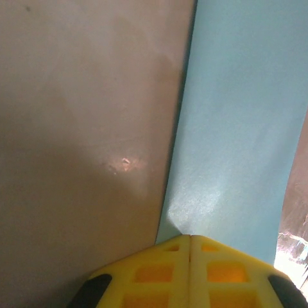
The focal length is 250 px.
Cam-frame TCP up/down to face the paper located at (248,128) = up
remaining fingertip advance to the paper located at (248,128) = 25 mm
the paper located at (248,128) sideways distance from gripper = right 23 mm
